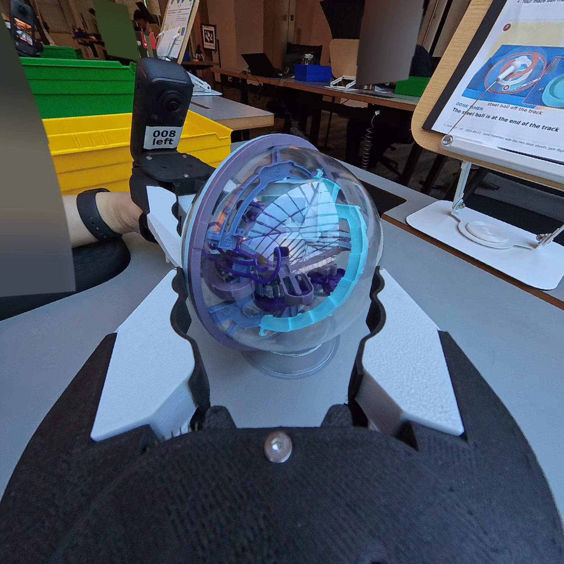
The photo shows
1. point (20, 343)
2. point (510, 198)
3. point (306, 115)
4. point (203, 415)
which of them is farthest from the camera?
point (306, 115)

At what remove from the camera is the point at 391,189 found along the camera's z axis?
540mm

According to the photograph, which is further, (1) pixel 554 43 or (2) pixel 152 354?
(1) pixel 554 43

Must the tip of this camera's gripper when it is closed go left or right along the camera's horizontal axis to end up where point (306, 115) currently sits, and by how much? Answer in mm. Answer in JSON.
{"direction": "right", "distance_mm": 237}

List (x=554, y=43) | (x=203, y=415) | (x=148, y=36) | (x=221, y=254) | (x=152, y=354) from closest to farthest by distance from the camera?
(x=152, y=354) → (x=221, y=254) → (x=203, y=415) → (x=554, y=43) → (x=148, y=36)

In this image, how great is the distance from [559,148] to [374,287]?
0.332m

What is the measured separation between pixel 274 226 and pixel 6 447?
10.08 inches

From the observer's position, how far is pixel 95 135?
0.475 metres

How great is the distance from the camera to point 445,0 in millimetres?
3043

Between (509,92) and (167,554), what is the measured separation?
47.2 cm

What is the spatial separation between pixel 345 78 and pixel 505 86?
6.597 ft

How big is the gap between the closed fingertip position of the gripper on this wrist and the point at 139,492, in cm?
12.4

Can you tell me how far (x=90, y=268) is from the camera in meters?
0.288

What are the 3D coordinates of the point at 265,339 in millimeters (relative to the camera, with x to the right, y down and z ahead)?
(-11, 37, 155)

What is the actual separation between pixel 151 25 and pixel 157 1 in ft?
7.330

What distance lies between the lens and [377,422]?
6.8 centimetres

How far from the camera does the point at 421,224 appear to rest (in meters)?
0.429

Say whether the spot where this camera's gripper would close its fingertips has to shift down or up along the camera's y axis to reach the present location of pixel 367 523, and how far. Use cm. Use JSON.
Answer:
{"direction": "down", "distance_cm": 5.4}

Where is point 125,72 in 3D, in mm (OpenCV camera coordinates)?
(-379, -508, 574)

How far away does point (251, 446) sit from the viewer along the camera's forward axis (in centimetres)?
5.0

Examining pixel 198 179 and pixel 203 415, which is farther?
pixel 198 179

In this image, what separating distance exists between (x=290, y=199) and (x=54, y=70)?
748 mm

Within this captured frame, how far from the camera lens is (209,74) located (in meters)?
3.490

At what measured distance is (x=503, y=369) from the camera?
0.239m

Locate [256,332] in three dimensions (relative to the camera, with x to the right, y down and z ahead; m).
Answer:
(-0.017, 0.033, 0.153)

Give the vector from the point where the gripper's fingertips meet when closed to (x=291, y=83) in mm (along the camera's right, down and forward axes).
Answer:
(75, -1558, 1717)

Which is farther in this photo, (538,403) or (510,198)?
(510,198)
